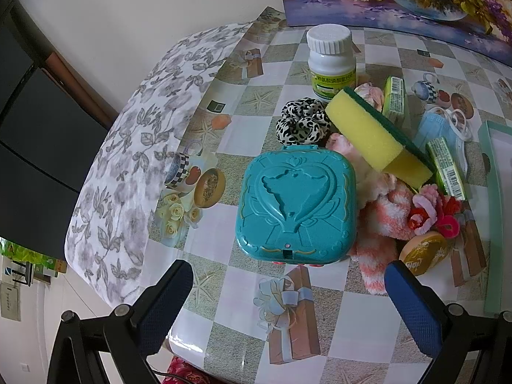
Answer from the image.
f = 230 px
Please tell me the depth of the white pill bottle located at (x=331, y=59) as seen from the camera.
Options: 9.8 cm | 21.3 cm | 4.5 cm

21.3 cm

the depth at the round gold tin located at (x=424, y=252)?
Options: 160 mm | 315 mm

160 mm

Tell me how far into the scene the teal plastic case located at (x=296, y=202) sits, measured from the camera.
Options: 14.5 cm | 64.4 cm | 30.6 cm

14.5 cm

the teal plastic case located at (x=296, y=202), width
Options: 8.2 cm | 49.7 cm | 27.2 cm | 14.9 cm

8.2 cm

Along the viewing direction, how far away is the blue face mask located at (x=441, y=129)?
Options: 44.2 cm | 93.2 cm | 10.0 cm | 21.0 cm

21.0 cm

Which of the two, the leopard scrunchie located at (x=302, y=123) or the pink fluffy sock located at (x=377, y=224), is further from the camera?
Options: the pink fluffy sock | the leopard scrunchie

the leopard scrunchie

